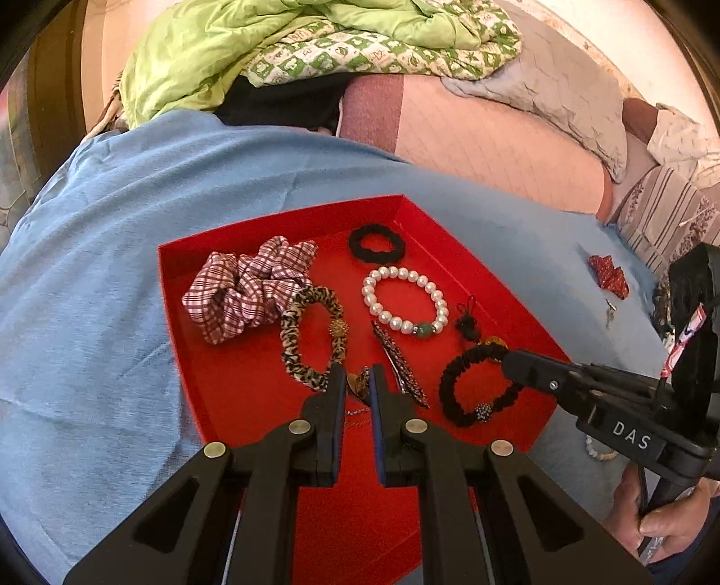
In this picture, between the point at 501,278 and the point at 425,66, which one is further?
the point at 425,66

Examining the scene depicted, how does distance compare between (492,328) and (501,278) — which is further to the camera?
(501,278)

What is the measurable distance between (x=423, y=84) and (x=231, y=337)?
53.3 cm

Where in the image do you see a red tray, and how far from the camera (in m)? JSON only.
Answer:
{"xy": [279, 225], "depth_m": 0.214}

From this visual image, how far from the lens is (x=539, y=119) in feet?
1.414

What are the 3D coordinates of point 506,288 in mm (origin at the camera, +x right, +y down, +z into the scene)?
(125, -10, 210)

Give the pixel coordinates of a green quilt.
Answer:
(270,50)

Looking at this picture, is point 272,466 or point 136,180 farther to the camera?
point 136,180

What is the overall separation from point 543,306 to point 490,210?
0.196 m

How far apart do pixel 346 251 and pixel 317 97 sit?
398mm

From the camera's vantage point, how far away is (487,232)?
33.6cm

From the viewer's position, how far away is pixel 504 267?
292 millimetres

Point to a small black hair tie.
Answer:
(377, 243)

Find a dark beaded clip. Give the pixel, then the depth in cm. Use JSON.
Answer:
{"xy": [401, 365], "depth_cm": 17.2}

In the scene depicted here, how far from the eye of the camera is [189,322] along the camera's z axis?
0.163 m

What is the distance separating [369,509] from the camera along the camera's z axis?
0.117m

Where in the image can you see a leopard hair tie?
(311,342)

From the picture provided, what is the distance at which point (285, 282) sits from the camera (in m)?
0.168

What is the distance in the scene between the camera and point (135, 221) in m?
0.196

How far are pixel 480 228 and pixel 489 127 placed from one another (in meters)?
0.293

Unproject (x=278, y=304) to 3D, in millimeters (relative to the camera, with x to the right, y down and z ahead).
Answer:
(-47, 3, 158)

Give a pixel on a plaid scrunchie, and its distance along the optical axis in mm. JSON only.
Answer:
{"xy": [248, 288], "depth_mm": 156}

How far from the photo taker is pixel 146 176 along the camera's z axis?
0.783ft
